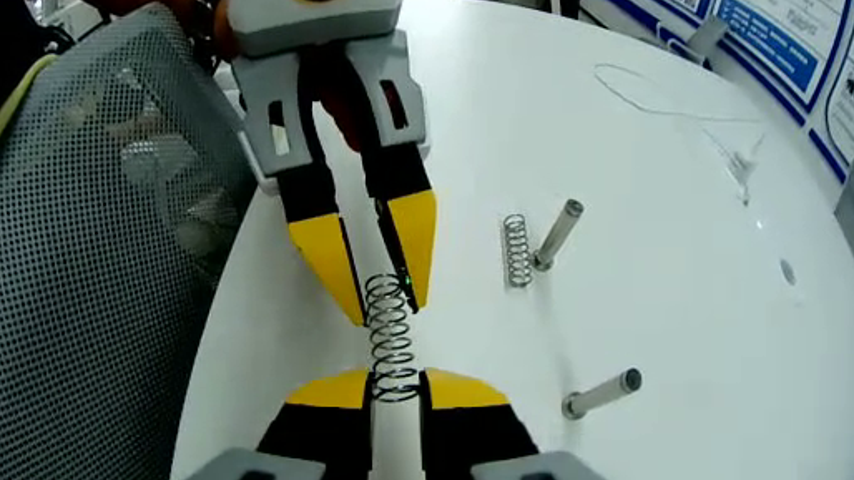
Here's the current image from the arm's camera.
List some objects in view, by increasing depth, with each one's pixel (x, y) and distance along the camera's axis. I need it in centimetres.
- metal pin: [574, 406]; 15.3 cm
- metal pin: [544, 258]; 21.7 cm

